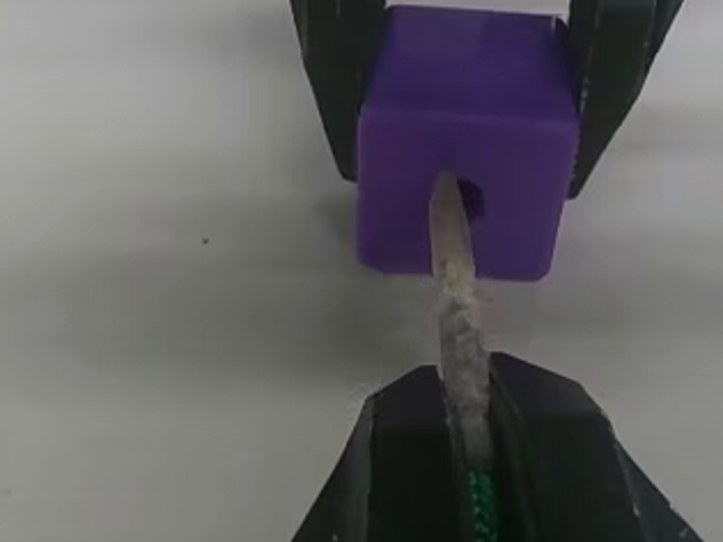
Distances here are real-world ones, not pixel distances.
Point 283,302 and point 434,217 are 2.8cm apart.
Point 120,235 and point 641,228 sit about 8.3cm from each other.
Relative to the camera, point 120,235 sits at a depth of 14.6cm.
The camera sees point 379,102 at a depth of 12.0cm.
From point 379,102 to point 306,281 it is 3.1cm.
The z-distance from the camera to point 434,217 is 11.9cm.
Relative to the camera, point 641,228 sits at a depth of 14.2cm.
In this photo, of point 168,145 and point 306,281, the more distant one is point 168,145.
